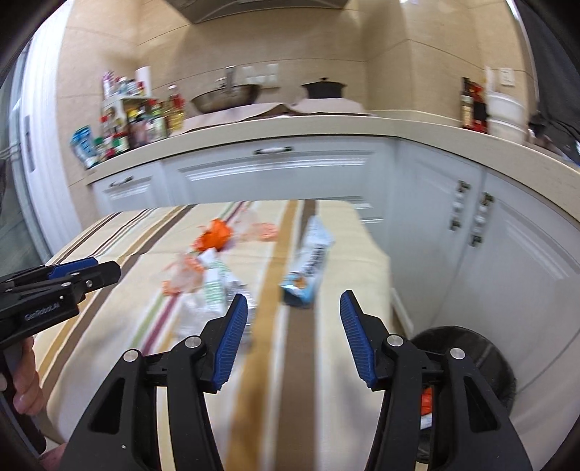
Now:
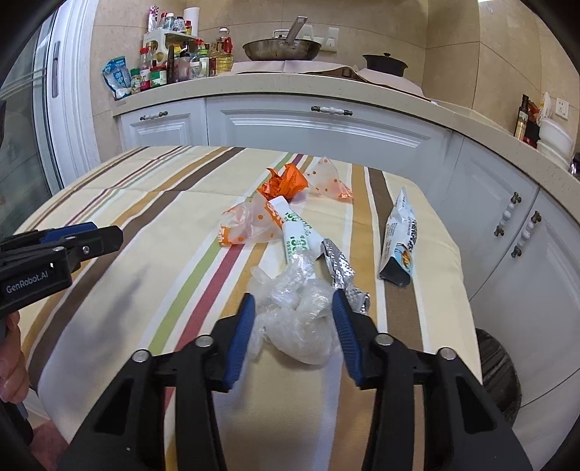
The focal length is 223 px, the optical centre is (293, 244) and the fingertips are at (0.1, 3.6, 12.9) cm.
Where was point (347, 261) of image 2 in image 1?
[254, 294]
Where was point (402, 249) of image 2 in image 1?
[295, 277]
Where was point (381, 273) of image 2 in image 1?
[284, 299]
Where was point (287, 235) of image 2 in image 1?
[205, 281]
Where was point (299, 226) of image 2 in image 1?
[217, 272]
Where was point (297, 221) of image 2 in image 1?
[216, 268]
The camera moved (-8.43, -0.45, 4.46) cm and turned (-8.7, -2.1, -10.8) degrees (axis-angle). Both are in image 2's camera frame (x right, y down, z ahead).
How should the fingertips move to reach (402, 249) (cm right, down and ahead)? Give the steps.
In image 1: (295, 277)
Lens distortion: too large to triangulate
Depth by eye ≈ 17.1 cm
Right of the camera ≈ 9.2 cm
Down from the camera ≈ 0.5 cm
Offset = (right, down, depth) - fingertips = (9.2, 0.5, 17.1) - (0.1, 3.6, 12.9) = (9.1, -3.1, 4.2) cm
If I closed now, would that point be between the fingertips? no
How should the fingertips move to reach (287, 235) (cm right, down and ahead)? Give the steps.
In image 1: (205, 281)
Lens distortion: too large to triangulate
Depth by eye ≈ 19.2 cm
Right of the camera = (x - centre x) × depth / focal length = (287 - 293) × 19.2 / 223 = -0.5 cm
Down from the camera = (y - centre y) × depth / focal length = (235 - 244) × 19.2 / 223 = -0.8 cm
Offset = (right, down, depth) - fingertips = (-0.5, -0.8, 19.2) - (0.1, 3.6, 12.9) = (-0.6, -4.4, 6.3) cm
If I closed now, would that point be between the fingertips? no
